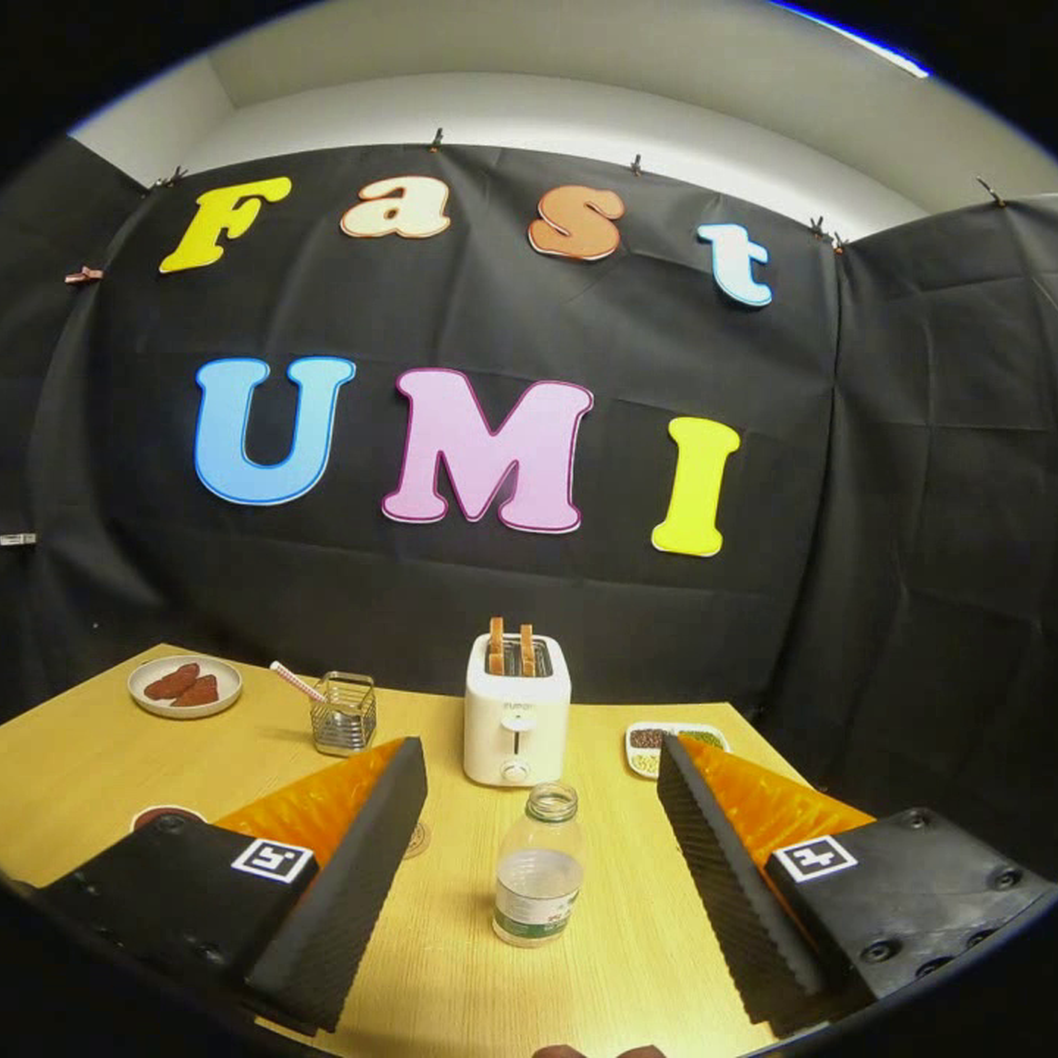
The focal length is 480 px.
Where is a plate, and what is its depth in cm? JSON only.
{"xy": [213, 666], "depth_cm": 65.8}
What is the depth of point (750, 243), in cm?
85.0
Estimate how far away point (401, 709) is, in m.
0.71
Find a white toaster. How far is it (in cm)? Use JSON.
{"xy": [513, 703], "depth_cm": 49.0}
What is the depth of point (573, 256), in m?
0.79
